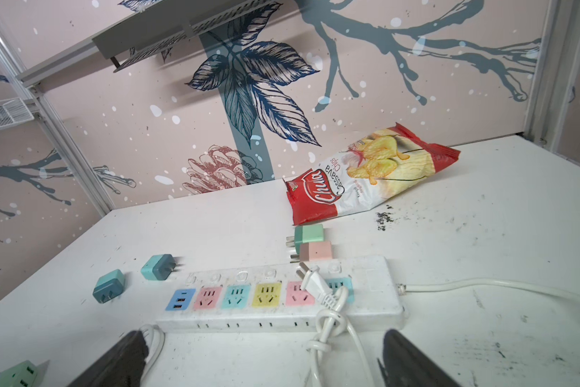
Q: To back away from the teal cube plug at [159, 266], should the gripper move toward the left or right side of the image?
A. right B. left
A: A
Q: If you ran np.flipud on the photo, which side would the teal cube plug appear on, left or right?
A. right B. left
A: B
